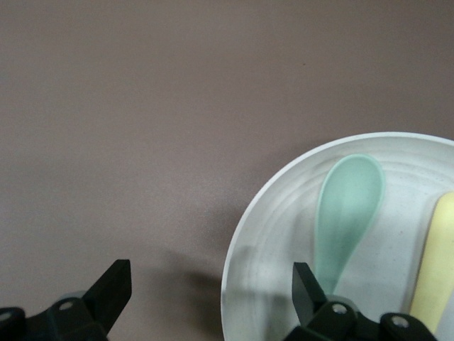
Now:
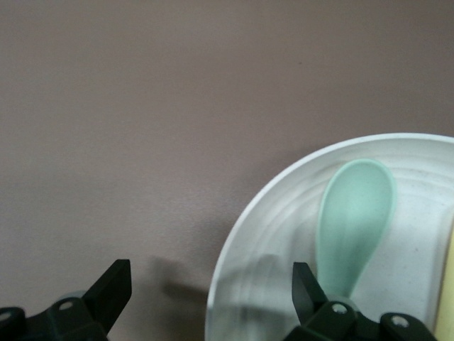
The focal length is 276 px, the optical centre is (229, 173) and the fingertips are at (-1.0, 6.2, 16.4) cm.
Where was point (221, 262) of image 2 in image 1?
[233, 243]
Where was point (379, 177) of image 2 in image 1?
[371, 170]
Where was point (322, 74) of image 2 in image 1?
[324, 75]
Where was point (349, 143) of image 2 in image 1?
[346, 140]
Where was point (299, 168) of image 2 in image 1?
[301, 162]
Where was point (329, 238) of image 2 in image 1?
[326, 222]
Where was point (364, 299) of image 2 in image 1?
[354, 274]
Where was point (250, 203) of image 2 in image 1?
[258, 192]
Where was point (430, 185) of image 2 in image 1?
[415, 176]
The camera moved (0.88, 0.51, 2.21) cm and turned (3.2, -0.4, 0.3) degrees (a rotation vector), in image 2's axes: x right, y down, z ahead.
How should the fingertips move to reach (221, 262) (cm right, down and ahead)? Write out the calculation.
Match in image 1: (233, 243)
Lens distortion: small
Without the rotation = (233, 243) rotated by (-3.2, 0.4, -0.3) degrees = (235, 260)
Parallax in x = 235 - 221 = 14 px
Pixels from centre = 235 - 229 = 6 px
Depth = (focal length * move right - pixels from centre * move ahead) / parallax = (276 * 0.88 - 6 * 2.21) / 14 = (242.88 - 13.26) / 14 = 229.62 / 14 = 16.4 cm
Right of the camera = (x - centre x) * depth / focal length = (221 - 229) * 16.4 / 276 = -0.5 cm
Down from the camera = (y - centre y) * depth / focal length = (262 - 173) * 16.4 / 276 = 5.3 cm
From the fingertips = (right, down, depth) - fingertips = (-0.5, 5.3, 16.4) - (-1.0, 6.2, 16.4) = (0.5, -0.9, 0.0) cm
Between the fingers? yes
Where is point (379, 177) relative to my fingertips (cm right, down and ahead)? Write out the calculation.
Match in image 1: (371, 170)
Lens distortion: small
Without the rotation = (371, 170) rotated by (-3.2, 0.4, -0.3) degrees = (374, 185)
Parallax in y = 185 - 177 = 8 px, too small to triangulate
Estimated depth ~ 16.0 cm
Right of the camera = (x - centre x) * depth / focal length = (379 - 229) * 16.0 / 276 = 8.7 cm
Down from the camera = (y - centre y) * depth / focal length = (177 - 173) * 16.0 / 276 = 0.2 cm
From the fingertips = (right, down, depth) - fingertips = (8.7, 0.2, 16.0) - (-1.0, 6.2, 16.4) = (9.7, -6.0, -0.4) cm
Between the fingers? no
